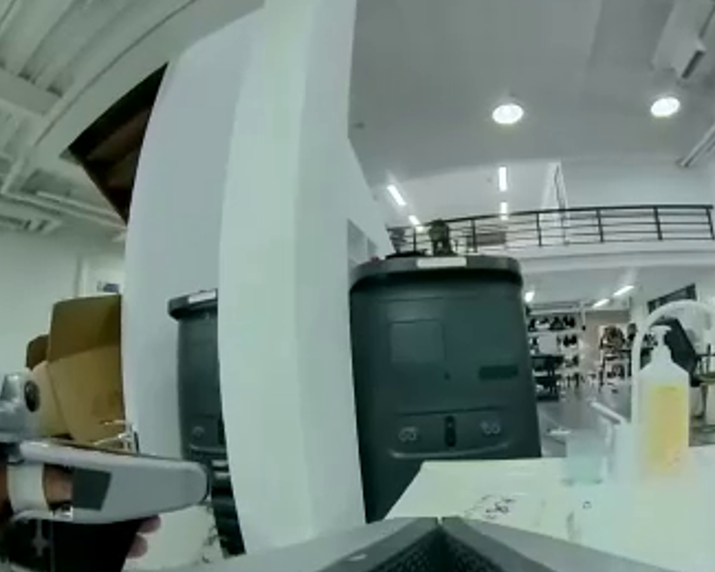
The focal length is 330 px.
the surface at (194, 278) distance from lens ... 144 cm
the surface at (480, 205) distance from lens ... 634 cm
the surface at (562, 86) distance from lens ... 421 cm
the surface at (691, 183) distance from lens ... 433 cm
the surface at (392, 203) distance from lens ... 682 cm
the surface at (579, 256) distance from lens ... 526 cm
